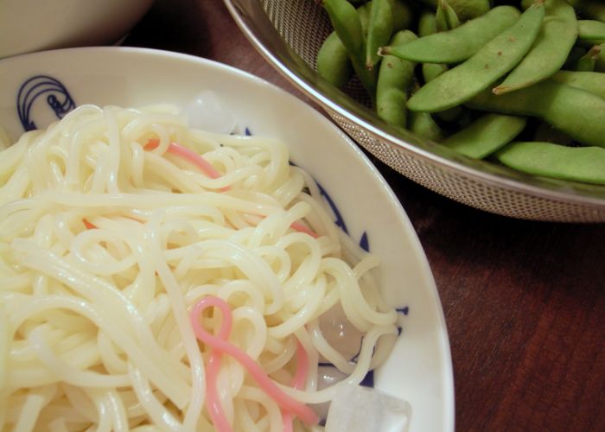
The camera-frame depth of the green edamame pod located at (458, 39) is 12 inches.
